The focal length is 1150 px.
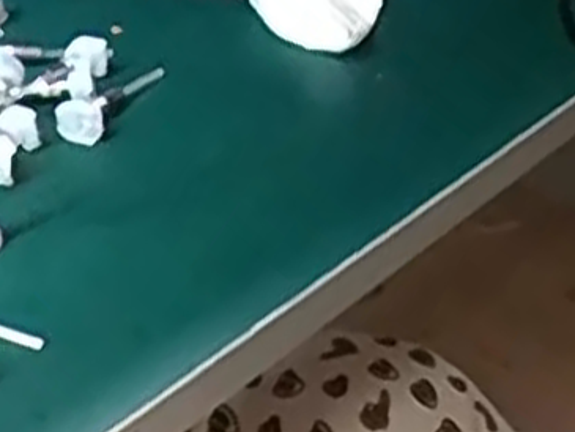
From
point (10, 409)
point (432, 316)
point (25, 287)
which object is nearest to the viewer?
point (10, 409)

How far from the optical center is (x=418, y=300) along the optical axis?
1319mm

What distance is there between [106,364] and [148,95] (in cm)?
17.1

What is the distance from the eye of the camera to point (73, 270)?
389 millimetres

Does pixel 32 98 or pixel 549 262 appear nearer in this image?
pixel 32 98

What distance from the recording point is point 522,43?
0.50 meters

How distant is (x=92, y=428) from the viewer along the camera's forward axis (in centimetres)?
33.8

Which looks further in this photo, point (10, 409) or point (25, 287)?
point (25, 287)

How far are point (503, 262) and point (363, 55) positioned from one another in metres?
0.87

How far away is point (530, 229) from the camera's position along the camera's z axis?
4.501 ft

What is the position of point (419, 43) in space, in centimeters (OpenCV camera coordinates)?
(6.0, -7.9, 52.4)

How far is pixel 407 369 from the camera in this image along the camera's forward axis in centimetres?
58.4

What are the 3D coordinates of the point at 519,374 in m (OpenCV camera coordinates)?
(0.261, 0.178, 1.312)

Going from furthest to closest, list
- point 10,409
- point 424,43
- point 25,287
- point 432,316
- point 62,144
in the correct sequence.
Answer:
1. point 432,316
2. point 424,43
3. point 62,144
4. point 25,287
5. point 10,409

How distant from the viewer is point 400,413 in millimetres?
558

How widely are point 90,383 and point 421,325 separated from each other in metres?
1.01

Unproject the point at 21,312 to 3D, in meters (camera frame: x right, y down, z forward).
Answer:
(-0.085, 0.031, 0.371)

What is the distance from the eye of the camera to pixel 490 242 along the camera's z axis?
1359 mm

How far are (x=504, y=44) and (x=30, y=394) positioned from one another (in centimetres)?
27.0

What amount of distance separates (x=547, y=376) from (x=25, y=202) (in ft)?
3.19

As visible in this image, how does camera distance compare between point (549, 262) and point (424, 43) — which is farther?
point (549, 262)

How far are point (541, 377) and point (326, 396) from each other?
2.559 ft

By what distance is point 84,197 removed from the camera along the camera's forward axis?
1.439ft
